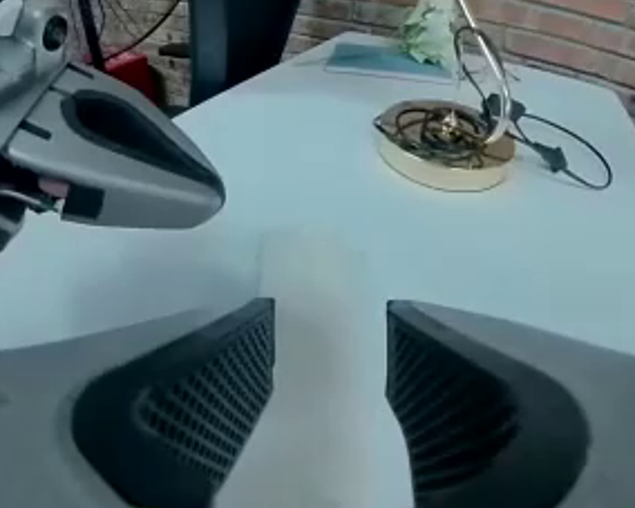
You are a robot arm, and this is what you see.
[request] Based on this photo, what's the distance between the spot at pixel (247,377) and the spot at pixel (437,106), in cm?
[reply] 36.5 cm
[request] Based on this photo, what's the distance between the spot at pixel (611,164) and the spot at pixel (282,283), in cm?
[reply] 41.1 cm
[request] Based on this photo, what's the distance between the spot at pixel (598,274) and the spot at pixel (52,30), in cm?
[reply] 39.6 cm
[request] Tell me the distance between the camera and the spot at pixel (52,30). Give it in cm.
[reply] 11.0 cm
